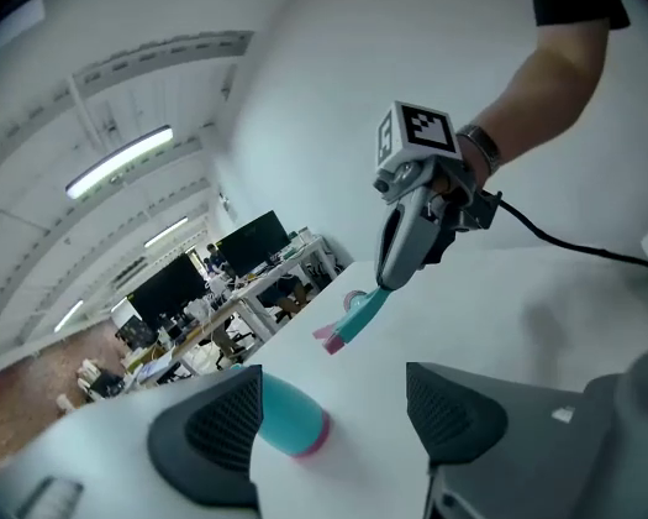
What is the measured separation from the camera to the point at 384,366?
0.24 meters

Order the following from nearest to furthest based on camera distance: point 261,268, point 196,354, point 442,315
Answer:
point 442,315 → point 261,268 → point 196,354

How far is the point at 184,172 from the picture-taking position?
281.5 centimetres

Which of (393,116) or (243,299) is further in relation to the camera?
(243,299)

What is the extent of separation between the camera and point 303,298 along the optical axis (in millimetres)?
1974

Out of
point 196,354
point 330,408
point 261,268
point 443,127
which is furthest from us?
point 196,354

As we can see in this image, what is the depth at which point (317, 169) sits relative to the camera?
1444mm

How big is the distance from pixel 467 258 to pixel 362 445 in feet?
1.32

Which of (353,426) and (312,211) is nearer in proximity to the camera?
(353,426)

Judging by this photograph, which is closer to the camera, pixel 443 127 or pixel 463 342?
pixel 443 127

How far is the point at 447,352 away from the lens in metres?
0.20

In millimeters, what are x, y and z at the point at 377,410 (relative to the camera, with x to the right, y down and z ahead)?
(65, 189, 184)

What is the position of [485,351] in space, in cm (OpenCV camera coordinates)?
(20.5, 11.4, 17.1)

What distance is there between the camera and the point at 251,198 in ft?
8.20

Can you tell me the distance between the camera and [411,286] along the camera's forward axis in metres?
0.38

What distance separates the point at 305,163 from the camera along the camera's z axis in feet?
4.92

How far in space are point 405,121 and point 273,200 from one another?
2.18 m

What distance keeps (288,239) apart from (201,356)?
8.908ft

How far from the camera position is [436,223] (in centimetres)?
15.6

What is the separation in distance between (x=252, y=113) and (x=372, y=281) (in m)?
2.03

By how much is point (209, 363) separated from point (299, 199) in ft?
8.59

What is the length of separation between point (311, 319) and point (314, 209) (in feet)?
4.66

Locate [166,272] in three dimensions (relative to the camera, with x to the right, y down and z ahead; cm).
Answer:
(-121.9, 7.8, 120.7)
